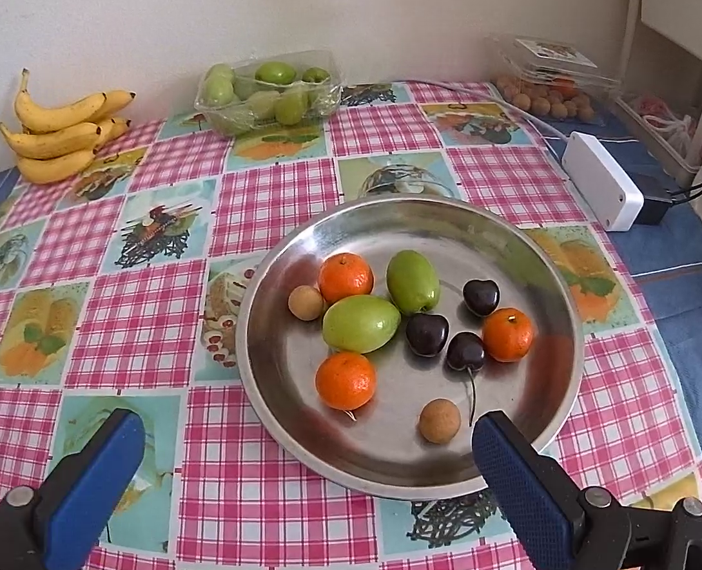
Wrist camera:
Q: Is it the white box at x=603, y=180 or the surface at x=345, y=429 that's farther from the camera?
A: white box at x=603, y=180
Q: Which object lies further away from the lens, the surface at x=164, y=98 or the surface at x=187, y=319?
A: surface at x=164, y=98
Q: Of the metal plate at x=543, y=280 and the surface at x=241, y=117, which lies nearer to the camera?
A: metal plate at x=543, y=280
